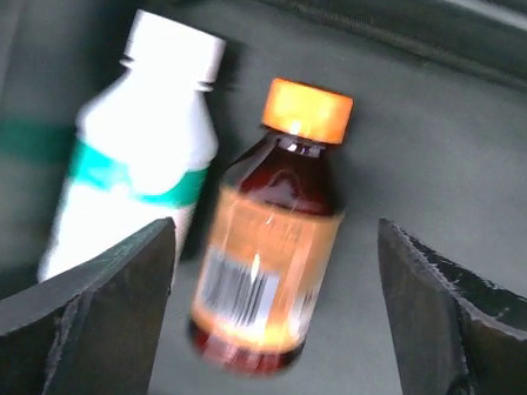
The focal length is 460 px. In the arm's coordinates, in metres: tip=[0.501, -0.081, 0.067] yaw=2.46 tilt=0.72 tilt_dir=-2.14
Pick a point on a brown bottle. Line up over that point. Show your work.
Brown bottle: pixel (278, 218)
Going straight down, the gripper lands at: (275, 227)
Error right in the picture: about 0.000 m
Error up in the picture: about 0.004 m
Picture right, in the arm's axes = (cos(yaw), sin(yaw)) = (cos(2.46), sin(2.46)) = (-0.777, 0.630)
Picture up, in the arm's axes = (-sin(yaw), cos(yaw)) = (-0.630, -0.777)
Move = error right * picture right + error up * picture up = 0.000 * (-0.777, 0.630) + 0.004 * (-0.630, -0.777) = (-0.003, -0.003) m
New position = tip + move = (0.501, -0.081) + (-0.003, -0.003) = (0.498, -0.084) m
Distance to move = sqrt((-0.003)^2 + (-0.003)^2) = 0.004 m
Lined up to begin with (within 0.02 m)? 0.004 < 0.02, so yes
